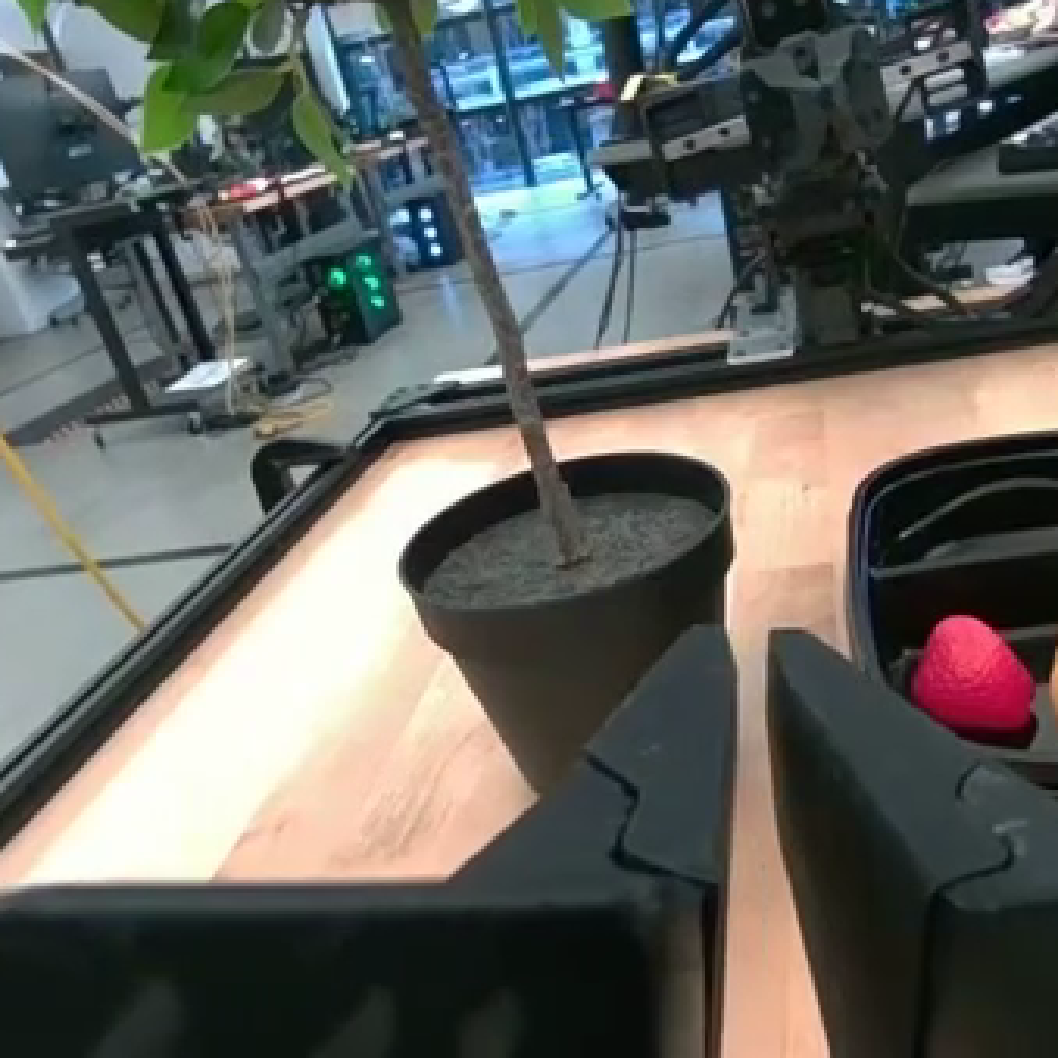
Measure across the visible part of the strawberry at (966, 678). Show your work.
Actual size: about 4.1 cm
Edge pixels: (912, 678), (1034, 678)
Size in pixels = 1034 - 912 = 122 px
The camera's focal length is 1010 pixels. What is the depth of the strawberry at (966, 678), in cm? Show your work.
Distance from the camera = focal length * actual size / size in pixels = 1010 * 4.1 / 122 = 33.9 cm
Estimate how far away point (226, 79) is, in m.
0.292
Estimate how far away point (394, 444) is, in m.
0.823
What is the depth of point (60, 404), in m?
4.987
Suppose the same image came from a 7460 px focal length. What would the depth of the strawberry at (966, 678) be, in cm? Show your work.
Distance from the camera = focal length * actual size / size in pixels = 7460 * 4.1 / 122 = 250.7 cm
